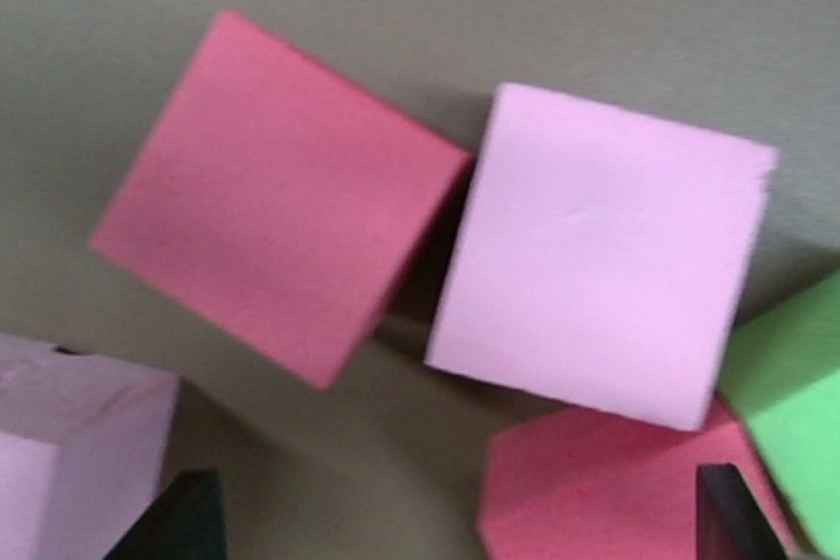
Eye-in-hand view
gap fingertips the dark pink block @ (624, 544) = 38 millimetres
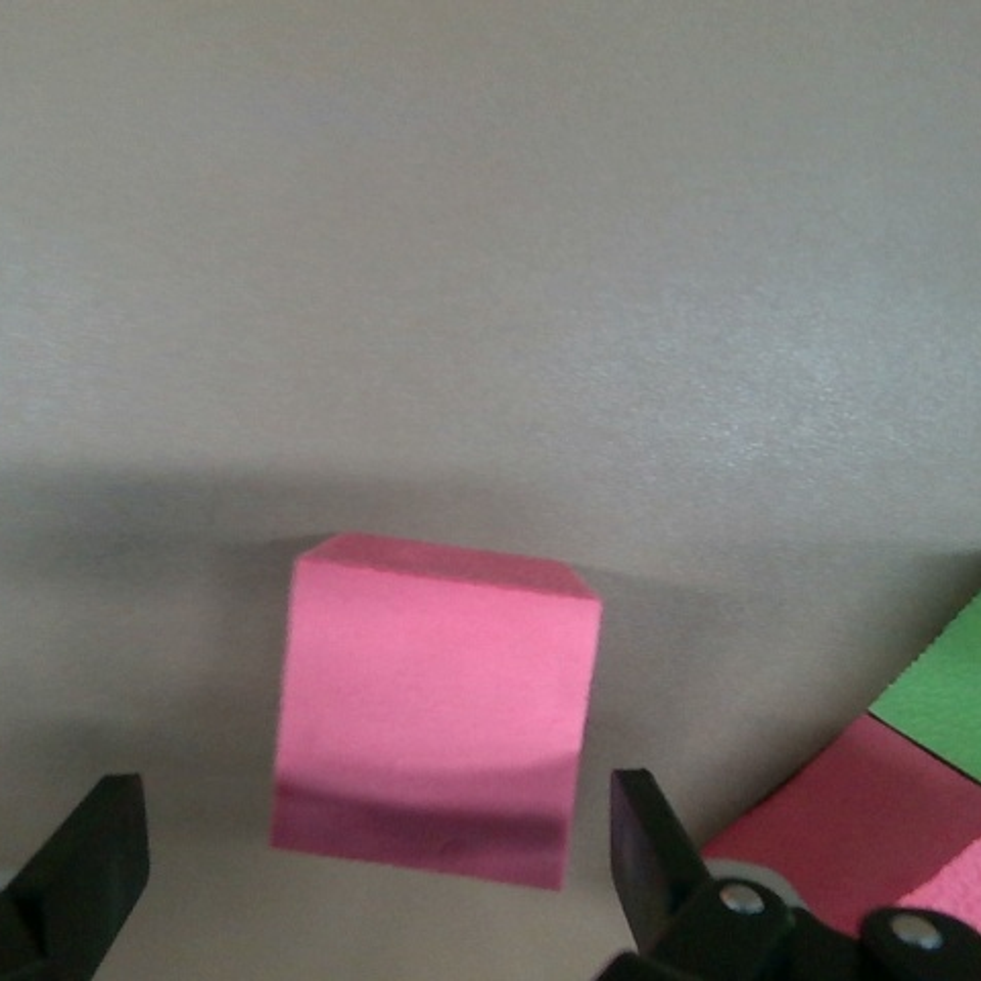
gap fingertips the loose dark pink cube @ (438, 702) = 26 millimetres
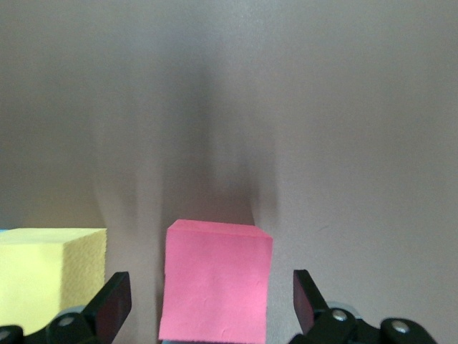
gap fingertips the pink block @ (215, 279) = 13 millimetres
